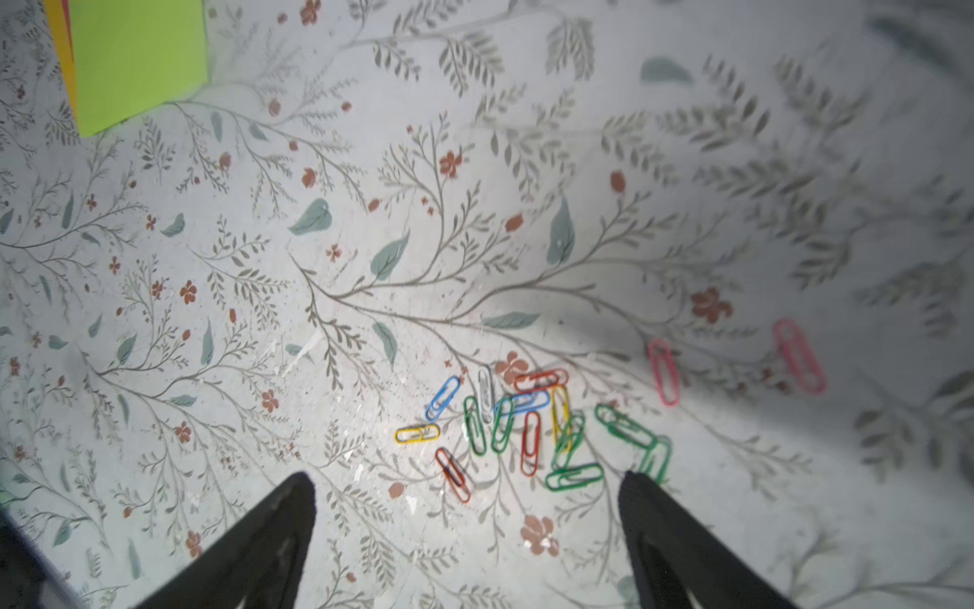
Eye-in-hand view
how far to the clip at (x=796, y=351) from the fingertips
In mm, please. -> 138 millimeters
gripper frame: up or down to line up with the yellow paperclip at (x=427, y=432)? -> Down
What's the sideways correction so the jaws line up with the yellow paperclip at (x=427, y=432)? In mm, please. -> Left by 25 millimeters
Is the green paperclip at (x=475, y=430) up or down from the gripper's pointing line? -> Down
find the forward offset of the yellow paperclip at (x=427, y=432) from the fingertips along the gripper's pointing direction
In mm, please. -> 74 millimeters
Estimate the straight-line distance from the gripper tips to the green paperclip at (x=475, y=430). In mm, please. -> 82 millimeters
